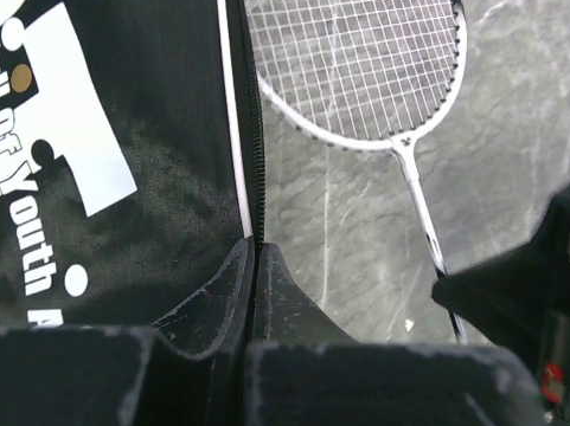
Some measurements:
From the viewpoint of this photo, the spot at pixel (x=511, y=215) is 0.435 m away.
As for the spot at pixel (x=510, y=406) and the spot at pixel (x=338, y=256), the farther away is the spot at pixel (x=338, y=256).
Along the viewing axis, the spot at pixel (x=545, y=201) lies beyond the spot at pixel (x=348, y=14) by 0.075 m.
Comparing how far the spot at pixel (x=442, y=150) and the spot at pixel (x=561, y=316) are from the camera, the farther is the spot at pixel (x=442, y=150).
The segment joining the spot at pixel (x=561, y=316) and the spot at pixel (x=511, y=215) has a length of 0.247 m.
